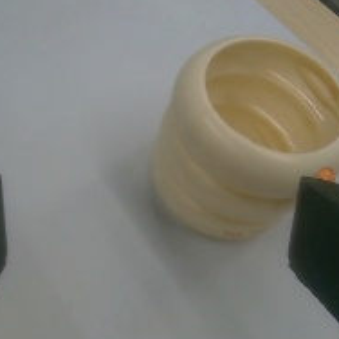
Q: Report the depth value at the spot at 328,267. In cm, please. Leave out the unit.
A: 9.2
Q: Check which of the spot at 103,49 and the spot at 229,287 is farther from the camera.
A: spot at 103,49
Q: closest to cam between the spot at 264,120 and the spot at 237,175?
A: spot at 237,175
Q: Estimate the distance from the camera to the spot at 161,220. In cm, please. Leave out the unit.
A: 28.3
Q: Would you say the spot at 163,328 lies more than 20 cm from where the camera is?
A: Yes.
